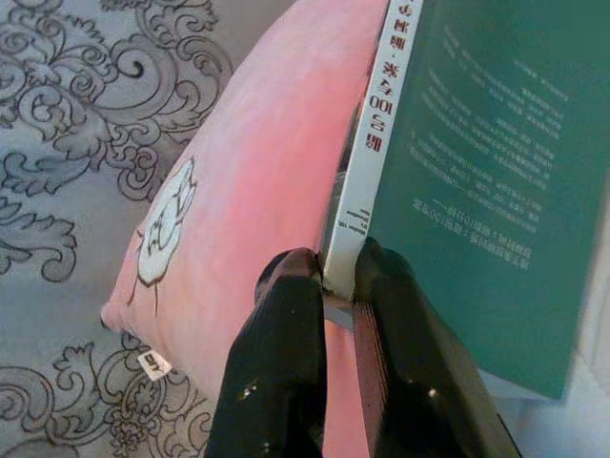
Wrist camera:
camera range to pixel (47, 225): 27.2 cm
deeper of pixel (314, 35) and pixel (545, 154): Pixel (314, 35)
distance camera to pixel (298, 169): 16.3 cm
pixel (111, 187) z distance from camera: 29.4 cm
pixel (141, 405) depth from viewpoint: 28.8 cm
